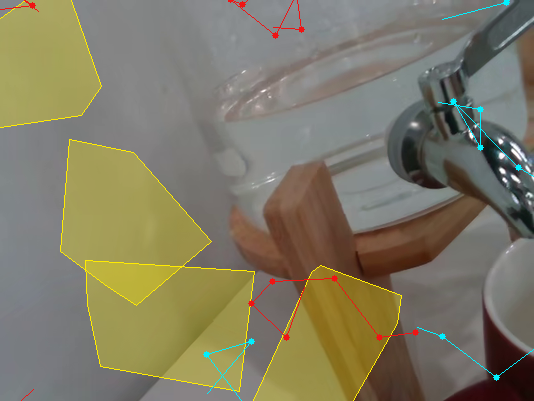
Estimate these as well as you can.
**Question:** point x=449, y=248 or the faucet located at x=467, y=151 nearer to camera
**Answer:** The faucet located at x=467, y=151 is closest.

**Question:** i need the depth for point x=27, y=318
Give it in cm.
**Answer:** The camera is 28.7 centimeters from point x=27, y=318.

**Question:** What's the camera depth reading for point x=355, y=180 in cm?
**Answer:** The depth is 20.1 centimeters.

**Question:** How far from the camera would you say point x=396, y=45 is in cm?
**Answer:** Roughly 21.4 centimeters from the viewpoint.

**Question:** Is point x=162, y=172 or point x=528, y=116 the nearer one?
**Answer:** Point x=528, y=116 is in front.

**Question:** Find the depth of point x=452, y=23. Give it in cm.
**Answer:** It's roughly 20.3 centimeters from the lens.

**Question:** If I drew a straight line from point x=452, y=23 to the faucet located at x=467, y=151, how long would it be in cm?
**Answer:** Straight line: 7.1 centimeters.

